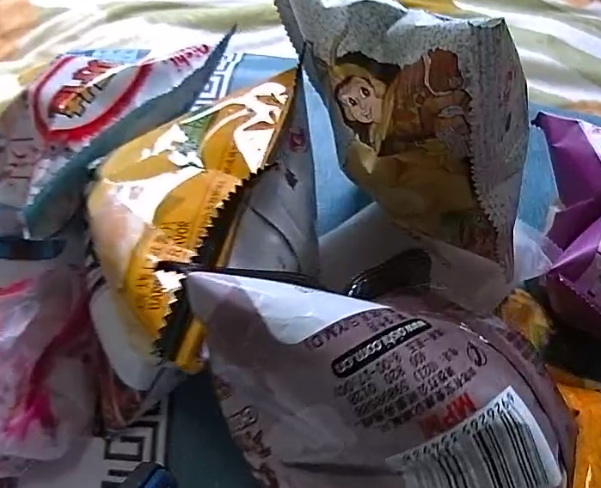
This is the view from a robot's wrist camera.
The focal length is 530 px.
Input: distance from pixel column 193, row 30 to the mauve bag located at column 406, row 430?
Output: 665 millimetres
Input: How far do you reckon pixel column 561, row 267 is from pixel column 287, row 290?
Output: 115 millimetres
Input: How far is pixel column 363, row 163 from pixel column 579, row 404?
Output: 107 millimetres
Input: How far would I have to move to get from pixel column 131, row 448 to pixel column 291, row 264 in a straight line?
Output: 104 millimetres
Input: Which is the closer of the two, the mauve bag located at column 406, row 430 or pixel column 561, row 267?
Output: The mauve bag located at column 406, row 430
